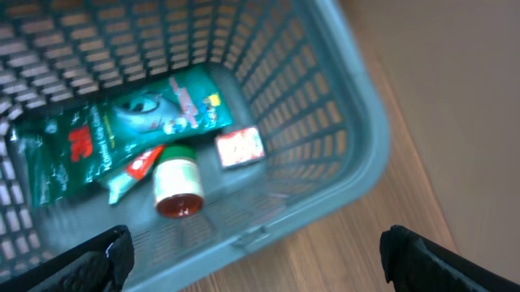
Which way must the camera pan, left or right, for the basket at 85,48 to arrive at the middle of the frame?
Left.
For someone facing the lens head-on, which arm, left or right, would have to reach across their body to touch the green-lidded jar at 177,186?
Left.
